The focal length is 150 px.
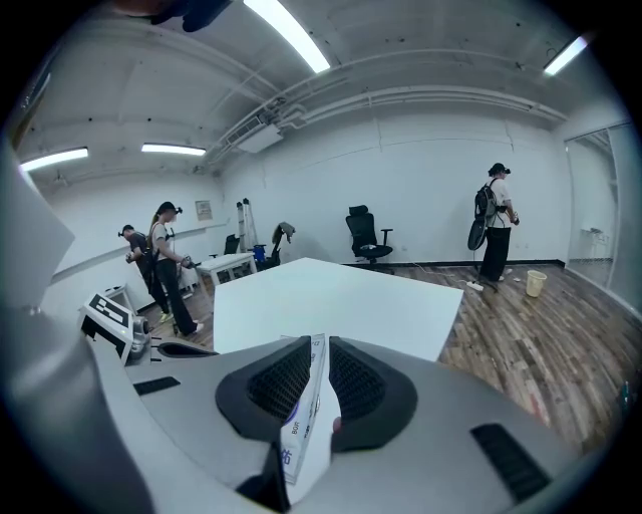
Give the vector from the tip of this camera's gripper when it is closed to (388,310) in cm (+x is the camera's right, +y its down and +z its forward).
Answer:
(18.5, 8.0, 27.4)

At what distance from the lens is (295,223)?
3079 mm

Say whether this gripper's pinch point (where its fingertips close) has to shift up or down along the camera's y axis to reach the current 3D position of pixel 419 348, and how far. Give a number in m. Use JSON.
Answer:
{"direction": "down", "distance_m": 0.117}

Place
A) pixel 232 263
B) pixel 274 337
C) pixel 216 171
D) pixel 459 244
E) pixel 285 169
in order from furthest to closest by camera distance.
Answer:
pixel 216 171
pixel 285 169
pixel 459 244
pixel 232 263
pixel 274 337

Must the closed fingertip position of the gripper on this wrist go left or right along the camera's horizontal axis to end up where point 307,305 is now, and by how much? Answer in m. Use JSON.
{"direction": "left", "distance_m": 0.042}

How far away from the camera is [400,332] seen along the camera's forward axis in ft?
0.97

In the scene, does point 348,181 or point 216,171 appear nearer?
point 348,181

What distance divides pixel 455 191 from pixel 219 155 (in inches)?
184.33

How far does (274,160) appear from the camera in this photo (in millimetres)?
2831

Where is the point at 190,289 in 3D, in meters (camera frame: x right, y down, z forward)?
(-2.993, 0.635, 2.741)

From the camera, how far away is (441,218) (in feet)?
6.65

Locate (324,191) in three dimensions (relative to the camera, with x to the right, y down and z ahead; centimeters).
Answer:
(3.1, -130.3, 265.7)

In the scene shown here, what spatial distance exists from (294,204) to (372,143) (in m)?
1.85

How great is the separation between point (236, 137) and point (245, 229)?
6.639ft

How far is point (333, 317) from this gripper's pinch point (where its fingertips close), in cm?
30.6

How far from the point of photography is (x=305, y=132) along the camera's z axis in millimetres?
2410

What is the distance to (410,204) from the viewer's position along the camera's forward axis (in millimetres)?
2167

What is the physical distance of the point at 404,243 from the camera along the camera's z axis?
2.40m

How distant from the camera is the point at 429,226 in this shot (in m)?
2.15

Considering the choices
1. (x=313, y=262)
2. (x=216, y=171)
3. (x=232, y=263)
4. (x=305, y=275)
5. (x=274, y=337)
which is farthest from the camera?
(x=216, y=171)

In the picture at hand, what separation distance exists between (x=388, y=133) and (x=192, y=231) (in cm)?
460.3

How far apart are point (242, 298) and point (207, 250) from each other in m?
3.89

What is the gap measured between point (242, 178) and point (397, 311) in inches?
169.09

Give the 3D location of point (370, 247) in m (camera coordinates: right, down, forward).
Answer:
(0.774, -0.226, 2.383)

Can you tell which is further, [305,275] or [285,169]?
[285,169]

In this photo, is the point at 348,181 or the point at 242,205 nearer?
the point at 348,181

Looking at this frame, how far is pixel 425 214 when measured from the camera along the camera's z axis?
6.949ft
